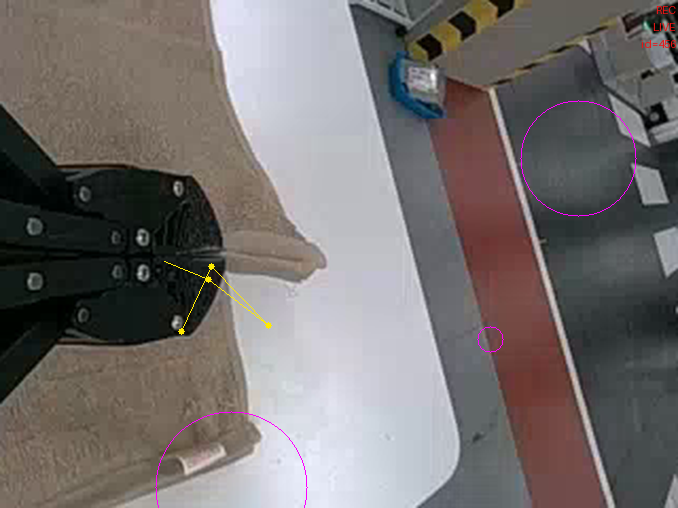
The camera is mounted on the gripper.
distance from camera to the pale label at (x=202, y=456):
1.0 ft
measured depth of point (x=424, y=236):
6.6 ft
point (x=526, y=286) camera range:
8.6 ft
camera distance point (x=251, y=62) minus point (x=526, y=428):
-5.9 ft
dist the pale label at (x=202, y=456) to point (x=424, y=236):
5.9 ft
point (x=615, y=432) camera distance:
9.8 ft
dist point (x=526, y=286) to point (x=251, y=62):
8.3 ft
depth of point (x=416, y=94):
6.7 ft
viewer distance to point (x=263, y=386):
1.1 ft
